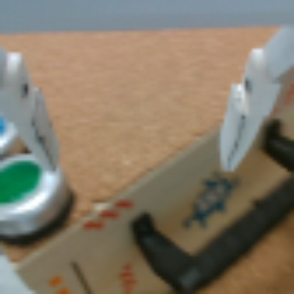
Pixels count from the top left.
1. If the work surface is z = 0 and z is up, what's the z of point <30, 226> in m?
0.021
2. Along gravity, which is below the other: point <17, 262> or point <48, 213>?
point <17, 262>
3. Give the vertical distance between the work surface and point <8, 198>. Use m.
0.035
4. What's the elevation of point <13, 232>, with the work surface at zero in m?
0.019
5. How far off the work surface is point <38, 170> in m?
0.037
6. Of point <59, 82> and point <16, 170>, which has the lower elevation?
point <59, 82>
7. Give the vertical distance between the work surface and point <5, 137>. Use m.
0.039
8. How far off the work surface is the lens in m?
0.239
